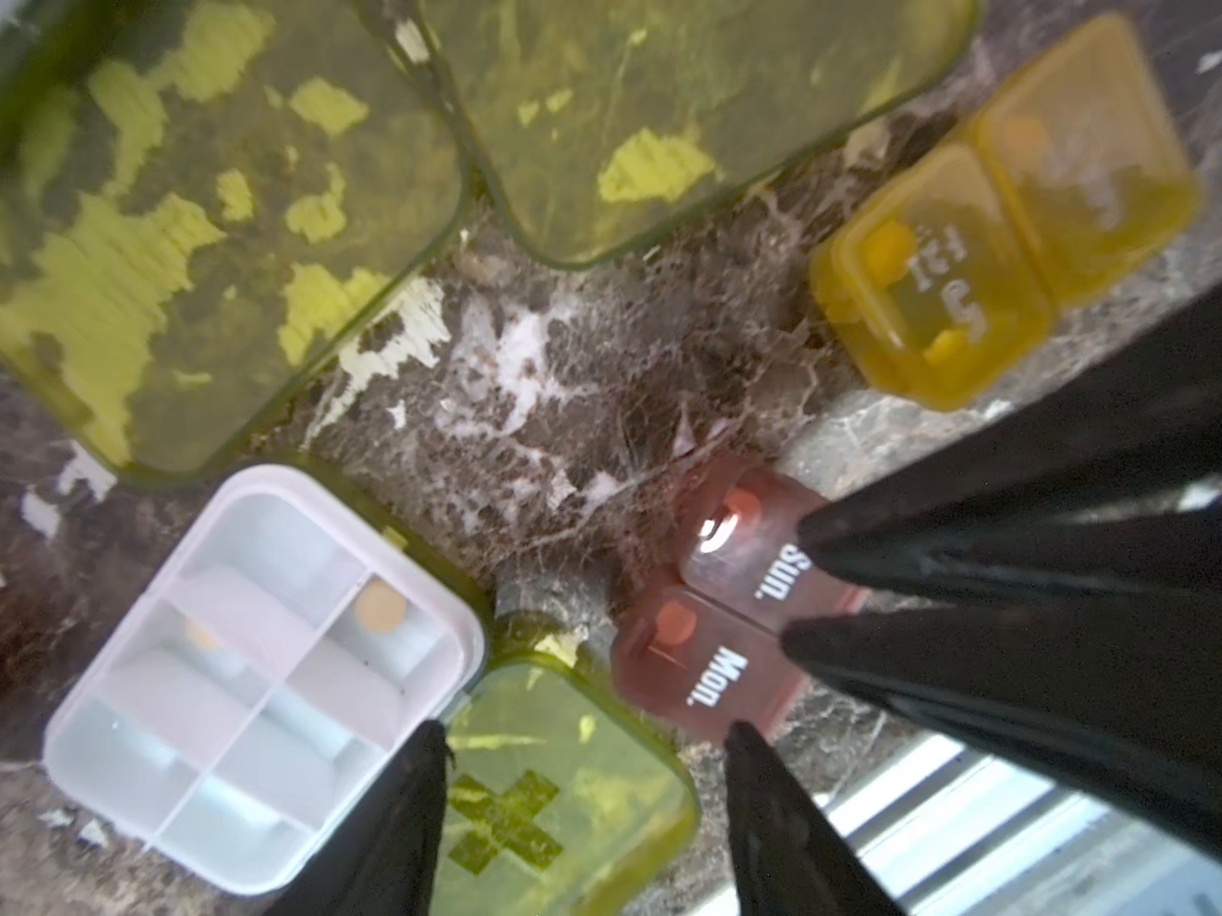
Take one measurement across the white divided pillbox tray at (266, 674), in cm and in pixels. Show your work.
Physical size ≈ 9.2 cm
Opposite edges: (154, 848), (381, 537)
Size in pixels = √((381 − 154)² + (848 − 537)²) = 385 px
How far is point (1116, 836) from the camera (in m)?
0.15
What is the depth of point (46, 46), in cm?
9.3
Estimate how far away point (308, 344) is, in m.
0.11
